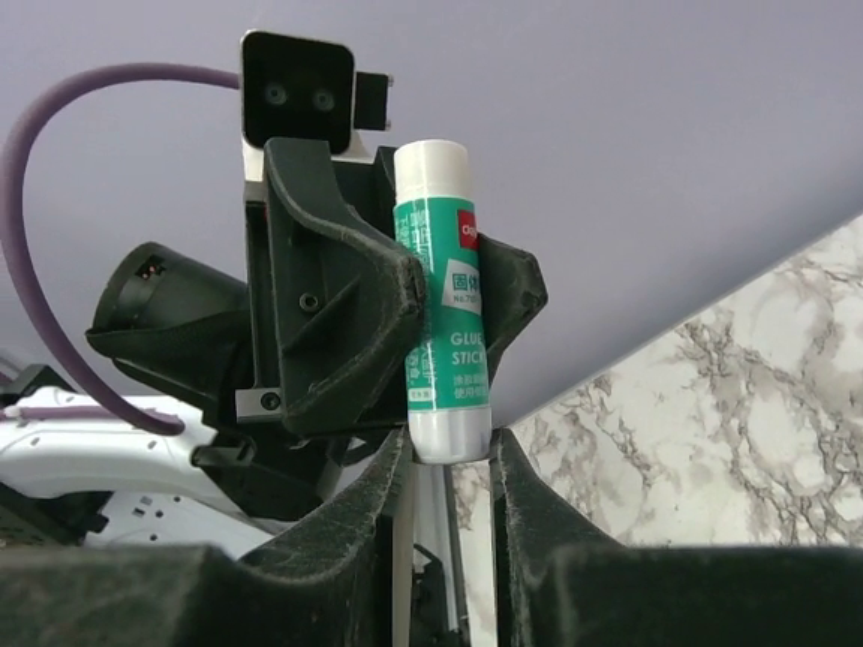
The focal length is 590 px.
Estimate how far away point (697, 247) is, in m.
0.694
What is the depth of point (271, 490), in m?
0.310
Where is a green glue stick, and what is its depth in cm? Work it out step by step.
Pixel: (435, 216)
Edges: (430, 139), (453, 462)
Apparent size = sqrt((453 - 430)**2 + (462 - 139)**2) = 324 px
True size ~ 7.3 cm
Depth = focal length * true size / apparent size = 590 * 7.3 / 324 = 13.3 cm
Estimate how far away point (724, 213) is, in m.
0.673
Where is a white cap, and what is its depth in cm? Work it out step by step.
Pixel: (430, 168)
Edges: (394, 172), (468, 169)
Apparent size = sqrt((468 - 394)**2 + (172 - 169)**2) = 74 px
True size ~ 1.7 cm
Depth = focal length * true size / apparent size = 590 * 1.7 / 74 = 13.6 cm
